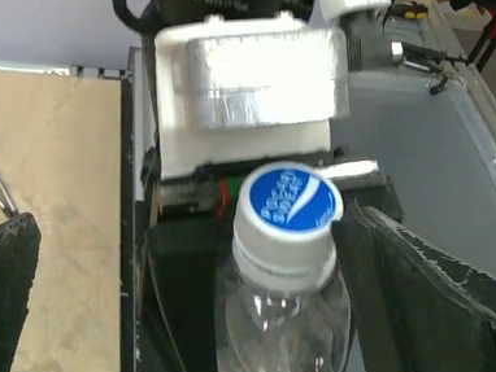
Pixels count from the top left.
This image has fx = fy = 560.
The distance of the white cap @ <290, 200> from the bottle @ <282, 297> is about 3.3 centimetres.
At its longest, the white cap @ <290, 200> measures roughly 3.7 centimetres.
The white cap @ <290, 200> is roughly 2.6 centimetres across.
